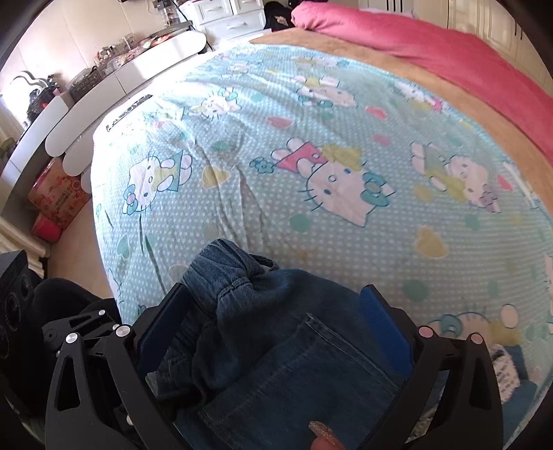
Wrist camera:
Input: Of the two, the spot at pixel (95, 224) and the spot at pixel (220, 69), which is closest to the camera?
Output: the spot at pixel (95, 224)
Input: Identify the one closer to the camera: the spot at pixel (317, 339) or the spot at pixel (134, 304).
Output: the spot at pixel (317, 339)
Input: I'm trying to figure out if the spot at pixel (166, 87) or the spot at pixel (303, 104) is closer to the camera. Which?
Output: the spot at pixel (303, 104)
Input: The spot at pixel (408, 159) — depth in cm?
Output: 18.9 centimetres
